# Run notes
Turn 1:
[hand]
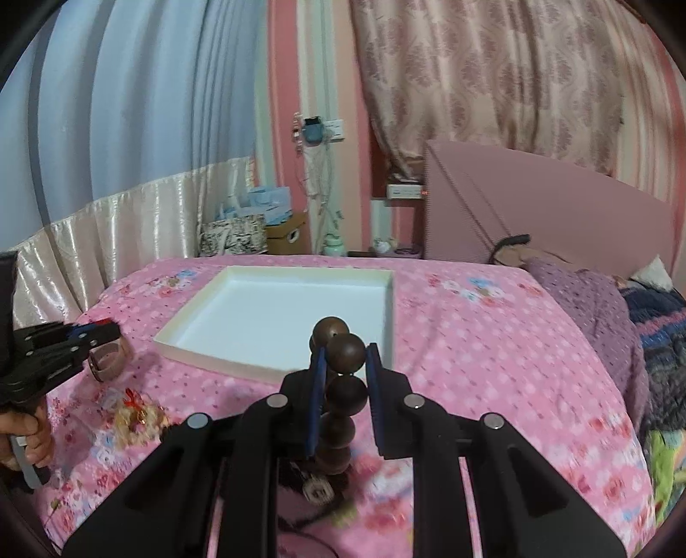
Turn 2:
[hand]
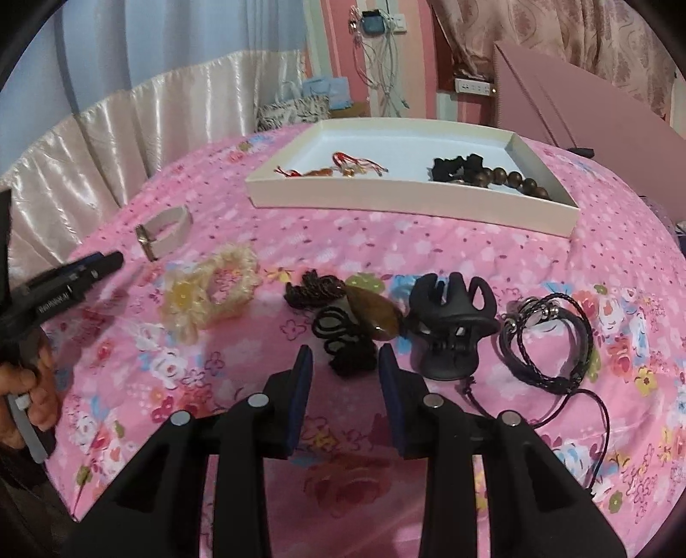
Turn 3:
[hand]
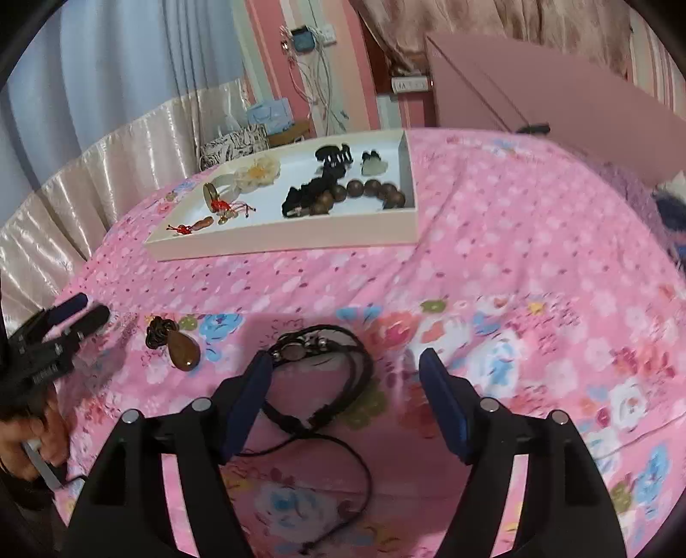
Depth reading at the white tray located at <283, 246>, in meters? 0.237 metres
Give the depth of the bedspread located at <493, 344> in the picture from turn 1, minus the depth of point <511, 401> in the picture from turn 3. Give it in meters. 0.201 metres
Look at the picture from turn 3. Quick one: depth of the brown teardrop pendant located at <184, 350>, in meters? 0.167 metres
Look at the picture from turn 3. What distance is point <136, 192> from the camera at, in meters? 0.558 metres
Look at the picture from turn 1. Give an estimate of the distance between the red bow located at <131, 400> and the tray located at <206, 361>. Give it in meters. 0.119 metres
